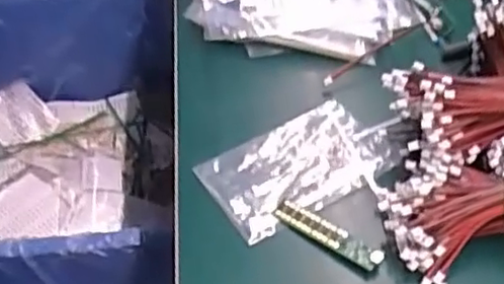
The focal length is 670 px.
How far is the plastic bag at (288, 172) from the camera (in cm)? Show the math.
Endpoints: (221, 207), (399, 118)
Actual span ≈ 15.0 cm
Span in pixels = sqrt((399 - 221)^2 + (207 - 118)^2) = 199 px
Depth = focal length * actual span / span in pixels = 670 * 15.0 / 199 = 50.5 cm
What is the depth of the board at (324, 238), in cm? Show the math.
Endpoints: (277, 207), (380, 264)
Actual span ≈ 8.2 cm
Span in pixels = sqrt((380 - 277)^2 + (264 - 207)^2) = 118 px
Depth = focal length * actual span / span in pixels = 670 * 8.2 / 118 = 46.6 cm
